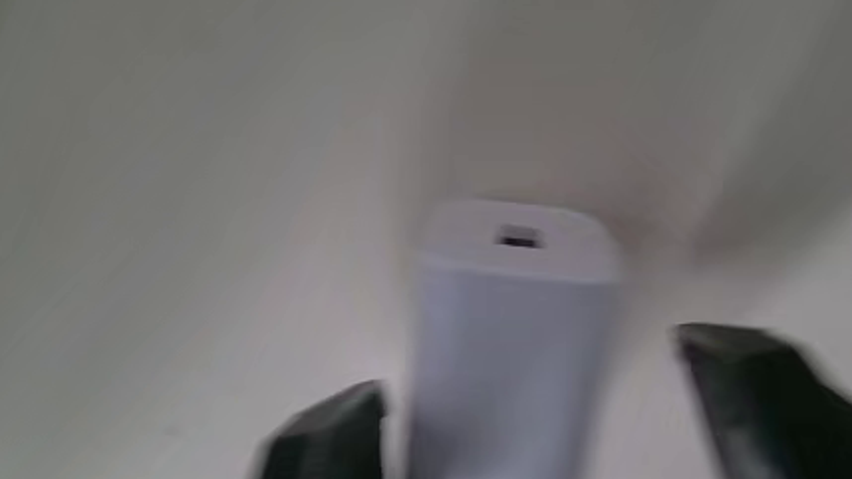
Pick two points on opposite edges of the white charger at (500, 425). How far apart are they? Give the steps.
True size ≈ 2.1 cm
Opposite edges: (409, 413), (588, 437)
Size in pixels = √((588 − 409)² + (437 − 413)²) = 181 px
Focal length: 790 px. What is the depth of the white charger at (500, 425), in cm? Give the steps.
Distance from the camera = focal length × true size / size in pixels = 790 × 2.1 / 181 = 9.2 cm
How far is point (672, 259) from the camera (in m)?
0.113
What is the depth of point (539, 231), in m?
0.097
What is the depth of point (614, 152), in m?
0.108
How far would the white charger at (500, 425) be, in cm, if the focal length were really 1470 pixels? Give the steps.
Distance from the camera = focal length × true size / size in pixels = 1470 × 2.1 / 181 = 17.1 cm
